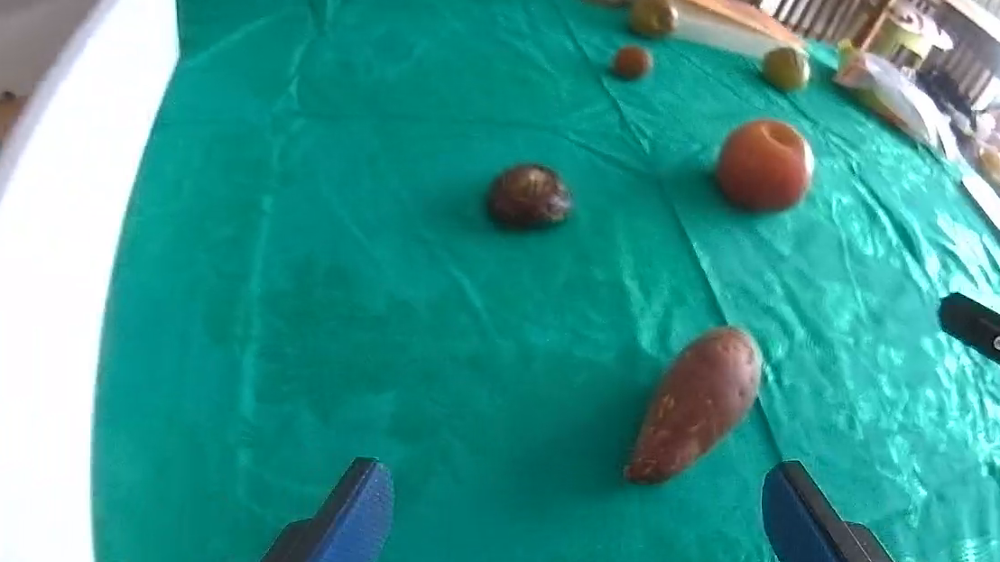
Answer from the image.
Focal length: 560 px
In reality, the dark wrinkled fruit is 1.7 inches wide.
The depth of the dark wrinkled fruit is 11.1 inches.
